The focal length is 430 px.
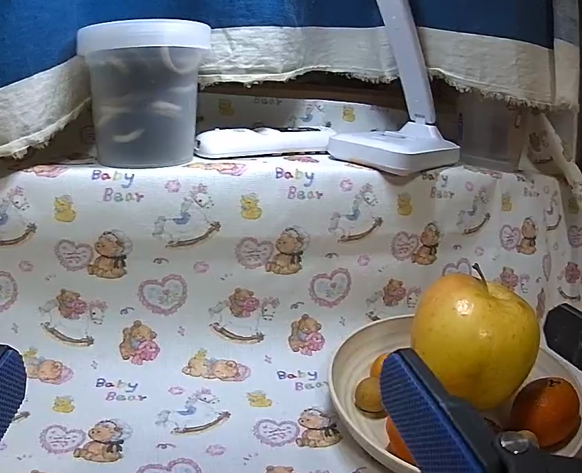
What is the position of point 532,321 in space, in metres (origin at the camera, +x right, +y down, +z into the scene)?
(0.151, 0.051, 0.227)

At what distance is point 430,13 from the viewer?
0.324 m

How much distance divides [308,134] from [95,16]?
0.211 m

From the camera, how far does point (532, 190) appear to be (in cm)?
40.2

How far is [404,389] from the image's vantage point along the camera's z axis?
0.103 metres

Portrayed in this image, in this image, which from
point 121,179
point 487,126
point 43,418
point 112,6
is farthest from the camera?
point 487,126

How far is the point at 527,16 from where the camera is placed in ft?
0.969

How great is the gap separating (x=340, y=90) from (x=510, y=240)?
0.240 metres

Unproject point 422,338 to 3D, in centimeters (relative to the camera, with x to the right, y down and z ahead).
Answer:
(8.0, 5.9, 24.1)

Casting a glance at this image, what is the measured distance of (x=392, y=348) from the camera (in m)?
0.330

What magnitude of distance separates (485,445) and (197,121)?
0.377 meters

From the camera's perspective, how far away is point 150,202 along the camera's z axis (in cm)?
28.1

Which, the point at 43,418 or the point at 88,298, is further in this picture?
the point at 88,298

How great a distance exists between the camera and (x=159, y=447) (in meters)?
0.219

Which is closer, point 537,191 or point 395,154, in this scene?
point 395,154

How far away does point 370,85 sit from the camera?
1.520 ft

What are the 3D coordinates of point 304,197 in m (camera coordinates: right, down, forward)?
(0.011, -0.029, 0.318)

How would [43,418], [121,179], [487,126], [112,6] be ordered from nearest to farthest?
[43,418]
[121,179]
[112,6]
[487,126]

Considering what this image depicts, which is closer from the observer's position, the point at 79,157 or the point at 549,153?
the point at 79,157

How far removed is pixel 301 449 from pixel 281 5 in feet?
1.060

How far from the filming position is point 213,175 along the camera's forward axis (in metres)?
0.296

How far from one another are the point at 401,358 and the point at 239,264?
21.6 cm

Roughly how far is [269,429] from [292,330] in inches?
4.03
